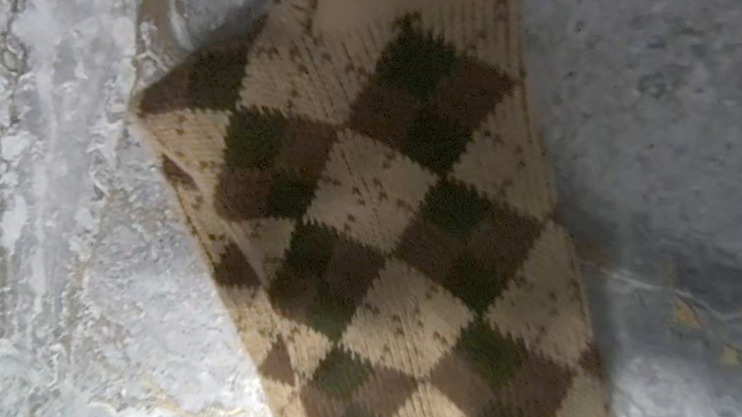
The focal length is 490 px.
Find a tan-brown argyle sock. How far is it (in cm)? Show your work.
Location: (341, 135)
Edges: (209, 264), (554, 203)
Span in pixels = √((554 − 209)² + (264 − 203)²) = 350 px
Physical span ≈ 8.4 cm
Distance = focal length × physical span ÷ span in pixels = 490 × 8.4 ÷ 350 = 11.8 cm
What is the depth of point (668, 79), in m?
0.106
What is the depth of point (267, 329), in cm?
12.9
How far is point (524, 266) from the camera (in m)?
0.108
